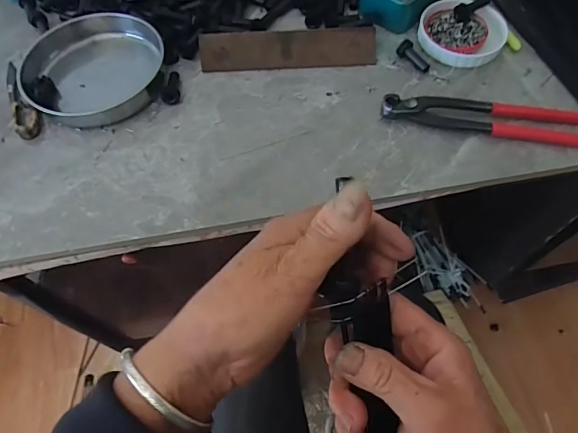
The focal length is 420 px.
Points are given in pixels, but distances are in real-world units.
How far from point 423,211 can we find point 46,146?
38.24 inches

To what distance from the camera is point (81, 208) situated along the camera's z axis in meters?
0.364

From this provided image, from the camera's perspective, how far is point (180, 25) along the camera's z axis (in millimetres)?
466

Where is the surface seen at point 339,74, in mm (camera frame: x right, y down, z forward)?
(54, -150, 438)

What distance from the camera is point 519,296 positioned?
105.3 cm

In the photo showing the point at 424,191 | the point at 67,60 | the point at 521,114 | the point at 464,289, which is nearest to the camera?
the point at 424,191

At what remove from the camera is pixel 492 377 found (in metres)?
1.004

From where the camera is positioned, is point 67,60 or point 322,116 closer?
point 322,116

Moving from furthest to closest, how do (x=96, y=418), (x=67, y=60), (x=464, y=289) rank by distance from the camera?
1. (x=464, y=289)
2. (x=67, y=60)
3. (x=96, y=418)

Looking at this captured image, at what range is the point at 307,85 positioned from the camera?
1.417ft

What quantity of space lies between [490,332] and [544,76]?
819mm

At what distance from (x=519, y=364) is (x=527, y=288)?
7.46 inches

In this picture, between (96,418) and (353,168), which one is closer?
(96,418)

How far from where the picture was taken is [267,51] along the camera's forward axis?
438 millimetres

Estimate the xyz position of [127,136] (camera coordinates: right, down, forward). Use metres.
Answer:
(-0.157, -0.078, 0.405)

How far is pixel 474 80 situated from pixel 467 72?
1.2 centimetres

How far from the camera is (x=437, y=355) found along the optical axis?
0.757 ft

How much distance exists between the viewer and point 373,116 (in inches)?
15.99

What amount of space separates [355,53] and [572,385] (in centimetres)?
103.3

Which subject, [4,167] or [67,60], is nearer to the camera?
[4,167]

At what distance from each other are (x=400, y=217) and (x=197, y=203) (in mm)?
913

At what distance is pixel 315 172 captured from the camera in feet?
1.236

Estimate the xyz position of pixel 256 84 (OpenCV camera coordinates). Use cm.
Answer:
(-3.4, -13.8, 43.4)
